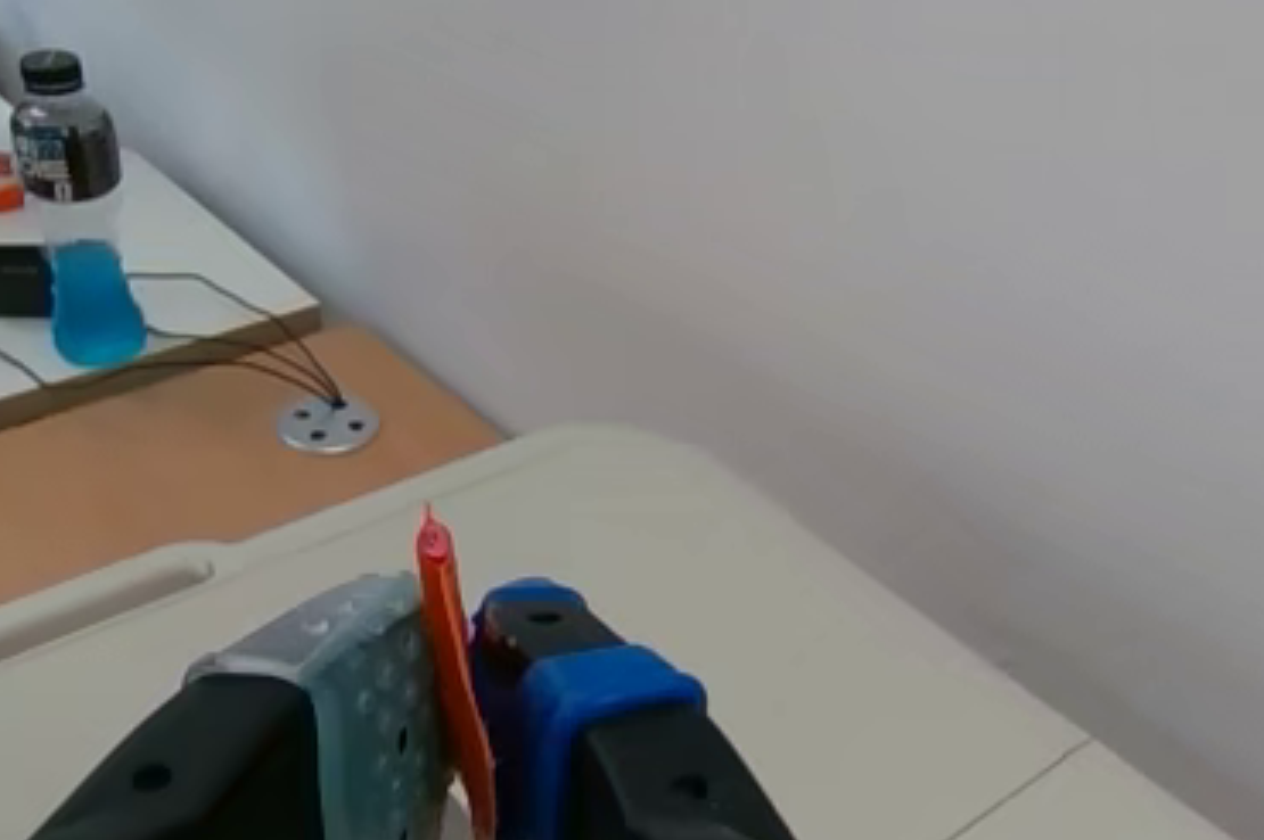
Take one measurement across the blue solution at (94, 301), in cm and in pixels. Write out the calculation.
Real size ≈ 8.8 cm
Opposite edges: (85, 244), (105, 362)
Apparent size = √((105 - 85)² + (362 - 244)²) = 120 px
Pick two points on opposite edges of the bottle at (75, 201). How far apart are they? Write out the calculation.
Real size ≈ 22.5 cm
Opposite edges: (51, 53), (102, 363)
Apparent size = √((102 - 51)² + (363 - 53)²) = 314 px
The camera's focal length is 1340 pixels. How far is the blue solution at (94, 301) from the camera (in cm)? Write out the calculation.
Distance = focal length × real size / apparent size = 1340 × 8.8 / 120 = 98.3 cm
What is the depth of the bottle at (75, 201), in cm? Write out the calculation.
Distance = focal length × real size / apparent size = 1340 × 22.5 / 314 = 96.0 cm
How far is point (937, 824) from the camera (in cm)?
45.6
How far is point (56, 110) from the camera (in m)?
0.89
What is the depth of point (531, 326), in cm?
92.0
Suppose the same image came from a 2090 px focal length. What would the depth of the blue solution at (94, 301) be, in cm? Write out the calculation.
Distance = focal length × real size / apparent size = 2090 × 8.8 / 120 = 153.3 cm
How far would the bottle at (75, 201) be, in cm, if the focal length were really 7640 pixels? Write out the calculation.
Distance = focal length × real size / apparent size = 7640 × 22.5 / 314 = 547.5 cm
